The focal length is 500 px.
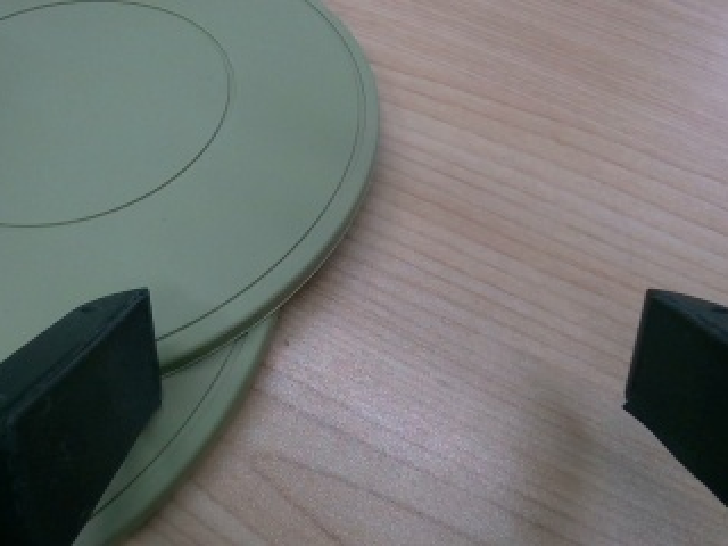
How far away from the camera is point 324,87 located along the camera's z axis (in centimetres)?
12.0

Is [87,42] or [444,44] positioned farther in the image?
[444,44]

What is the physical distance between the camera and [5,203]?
0.10m

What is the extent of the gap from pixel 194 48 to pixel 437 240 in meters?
0.08

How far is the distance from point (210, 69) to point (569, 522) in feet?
0.42

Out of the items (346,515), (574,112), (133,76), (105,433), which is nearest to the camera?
(105,433)

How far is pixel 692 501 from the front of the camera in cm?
10.2

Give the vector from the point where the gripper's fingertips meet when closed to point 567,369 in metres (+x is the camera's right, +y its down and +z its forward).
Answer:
(0.041, 0.016, 0.001)

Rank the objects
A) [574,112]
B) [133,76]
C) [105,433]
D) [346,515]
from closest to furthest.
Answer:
1. [105,433]
2. [346,515]
3. [133,76]
4. [574,112]

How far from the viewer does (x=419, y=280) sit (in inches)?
4.81

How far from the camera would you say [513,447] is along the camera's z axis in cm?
10.4

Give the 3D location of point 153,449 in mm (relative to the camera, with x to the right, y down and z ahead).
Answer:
(-35, 29, 81)

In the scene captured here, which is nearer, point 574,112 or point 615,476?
point 615,476

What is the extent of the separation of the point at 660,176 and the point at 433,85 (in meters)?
0.07

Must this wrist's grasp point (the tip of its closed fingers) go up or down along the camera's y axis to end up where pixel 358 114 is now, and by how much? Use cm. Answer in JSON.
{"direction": "up", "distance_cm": 4.4}

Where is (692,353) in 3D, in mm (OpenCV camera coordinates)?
(47, 12, 72)

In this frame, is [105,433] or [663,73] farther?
[663,73]

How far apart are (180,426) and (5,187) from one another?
6.2 centimetres

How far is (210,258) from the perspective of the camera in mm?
94

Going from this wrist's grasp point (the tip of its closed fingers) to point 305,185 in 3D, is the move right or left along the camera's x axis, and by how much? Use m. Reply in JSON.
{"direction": "left", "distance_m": 0.018}

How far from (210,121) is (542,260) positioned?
0.09 meters

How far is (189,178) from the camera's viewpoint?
3.99 inches

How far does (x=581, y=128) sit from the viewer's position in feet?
0.49

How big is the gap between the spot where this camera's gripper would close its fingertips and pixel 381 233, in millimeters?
23

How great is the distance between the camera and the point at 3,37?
125 millimetres

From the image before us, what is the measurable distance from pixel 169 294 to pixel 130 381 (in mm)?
23

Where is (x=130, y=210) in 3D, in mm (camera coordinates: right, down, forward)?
(-47, -12, 97)
